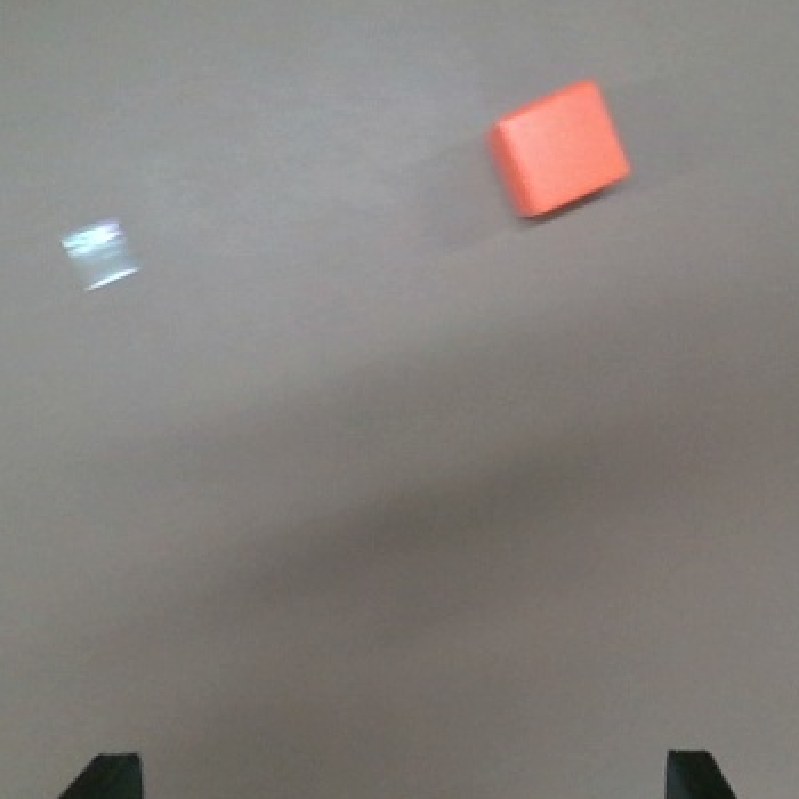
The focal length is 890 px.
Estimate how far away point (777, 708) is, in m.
0.56
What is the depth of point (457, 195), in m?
0.47
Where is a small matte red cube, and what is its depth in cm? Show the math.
Location: (555, 149)
Endpoints: (500, 174), (614, 126)
Size in the image = sqrt((614 - 500)**2 + (174 - 126)**2) = 124 px
True size ~ 6.2 cm
Distance = focal length * true size / size in the image = 890 * 6.2 / 124 = 44.5 cm
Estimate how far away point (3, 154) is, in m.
0.44
